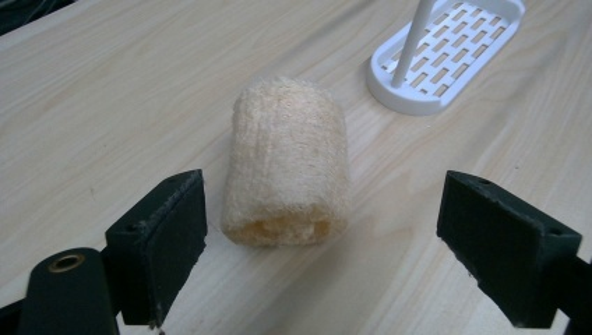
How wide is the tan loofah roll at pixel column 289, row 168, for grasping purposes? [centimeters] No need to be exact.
From the image, the width of the tan loofah roll at pixel column 289, row 168 is estimated at 6 centimeters.
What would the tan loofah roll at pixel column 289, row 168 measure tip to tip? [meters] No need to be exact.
The estimated length of the tan loofah roll at pixel column 289, row 168 is 0.09 meters.
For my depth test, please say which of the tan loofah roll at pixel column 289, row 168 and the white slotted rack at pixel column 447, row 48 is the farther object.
Of the tan loofah roll at pixel column 289, row 168 and the white slotted rack at pixel column 447, row 48, the more distant from the viewpoint is the white slotted rack.
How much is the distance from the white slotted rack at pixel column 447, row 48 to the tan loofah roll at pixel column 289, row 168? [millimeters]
In the real scene, the white slotted rack at pixel column 447, row 48 and the tan loofah roll at pixel column 289, row 168 are separated by 203 millimeters, point to point.
